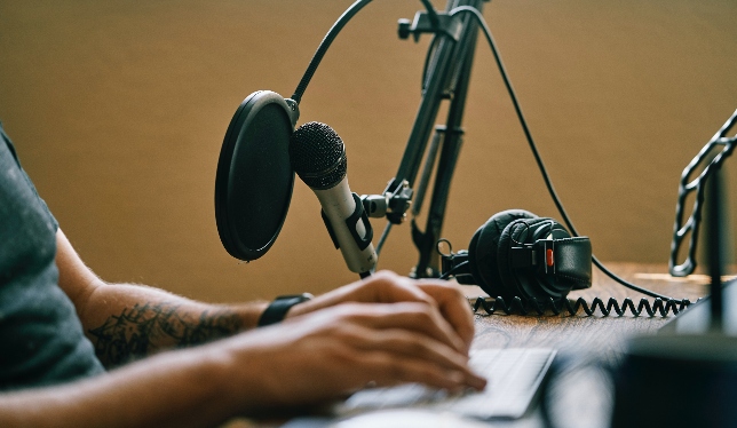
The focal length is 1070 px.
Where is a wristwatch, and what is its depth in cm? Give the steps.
Location: (282, 308)
Edge pixels: (259, 322), (309, 293)
Size in the image = √((309 - 259)² + (322 - 293)²) = 58 px
Actual size ≈ 4.7 cm
Distance from the camera = focal length · actual size / size in the image = 1070 · 4.7 / 58 = 86.7 cm
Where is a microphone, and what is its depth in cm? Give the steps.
Location: (334, 192)
Edge pixels: (304, 124), (369, 274)
Size in the image = √((369 - 304)² + (274 - 124)²) = 163 px
Actual size ≈ 16.5 cm
Distance from the camera = focal length · actual size / size in the image = 1070 · 16.5 / 163 = 108.3 cm
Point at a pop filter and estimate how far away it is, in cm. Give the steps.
Location: (255, 174)
Edge pixels: (242, 259), (268, 90)
Size in the image = √((268 - 242)² + (259 - 90)²) = 171 px
Actual size ≈ 16.1 cm
Distance from the camera = focal length · actual size / size in the image = 1070 · 16.1 / 171 = 100.7 cm
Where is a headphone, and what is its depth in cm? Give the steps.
Location: (523, 258)
Edge pixels: (441, 255), (591, 260)
Size in the image = √((591 - 441)² + (260 - 255)²) = 150 px
Actual size ≈ 15.5 cm
Distance from the camera = focal length · actual size / size in the image = 1070 · 15.5 / 150 = 110.6 cm
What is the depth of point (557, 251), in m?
1.078
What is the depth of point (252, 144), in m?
1.002
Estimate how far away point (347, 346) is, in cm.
71.2
